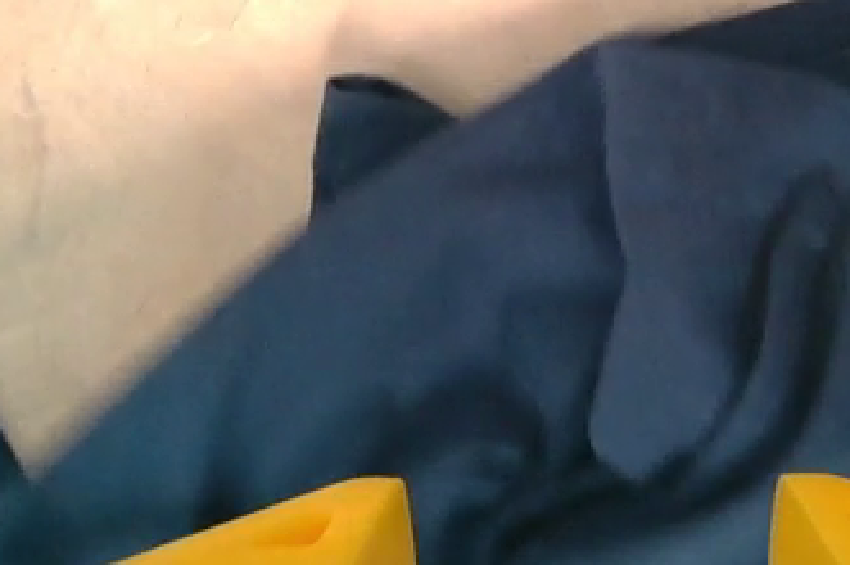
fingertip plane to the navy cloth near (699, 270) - 0.094m
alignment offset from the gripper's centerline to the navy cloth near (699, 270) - right 0.022m, down 0.033m
